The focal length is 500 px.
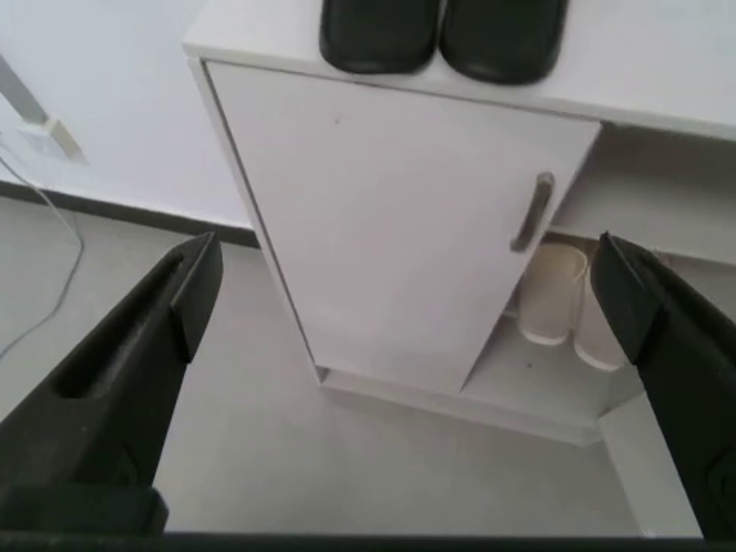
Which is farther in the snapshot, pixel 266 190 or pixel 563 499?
pixel 563 499

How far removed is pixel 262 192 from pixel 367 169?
0.107m

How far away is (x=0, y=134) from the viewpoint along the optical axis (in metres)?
1.068

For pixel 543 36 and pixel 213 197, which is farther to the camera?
pixel 213 197

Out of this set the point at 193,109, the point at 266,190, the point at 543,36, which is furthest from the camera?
the point at 193,109

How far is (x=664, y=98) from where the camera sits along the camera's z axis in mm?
292

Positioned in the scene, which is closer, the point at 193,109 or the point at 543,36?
the point at 543,36

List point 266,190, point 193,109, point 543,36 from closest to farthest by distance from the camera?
point 543,36 → point 266,190 → point 193,109

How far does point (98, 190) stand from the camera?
3.848 feet

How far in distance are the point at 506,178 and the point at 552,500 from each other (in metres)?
0.834

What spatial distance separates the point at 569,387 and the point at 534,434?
17.7 centimetres

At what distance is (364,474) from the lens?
1.006 metres

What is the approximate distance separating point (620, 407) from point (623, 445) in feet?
0.230

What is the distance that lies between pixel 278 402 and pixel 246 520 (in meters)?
0.230

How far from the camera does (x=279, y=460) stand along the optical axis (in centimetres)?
101.9

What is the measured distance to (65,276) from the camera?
1208 millimetres

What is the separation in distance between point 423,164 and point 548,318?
41.9 centimetres

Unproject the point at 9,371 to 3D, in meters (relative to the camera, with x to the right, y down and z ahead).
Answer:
(-0.787, 0.211, 1.113)

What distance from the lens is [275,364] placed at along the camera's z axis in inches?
43.44

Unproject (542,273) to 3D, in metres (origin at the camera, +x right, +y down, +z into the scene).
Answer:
(0.252, -0.004, 0.726)

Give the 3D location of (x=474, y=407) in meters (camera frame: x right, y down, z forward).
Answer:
(0.218, 0.268, 1.029)

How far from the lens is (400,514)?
38.36 inches

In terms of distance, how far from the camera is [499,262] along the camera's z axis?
47.1 cm
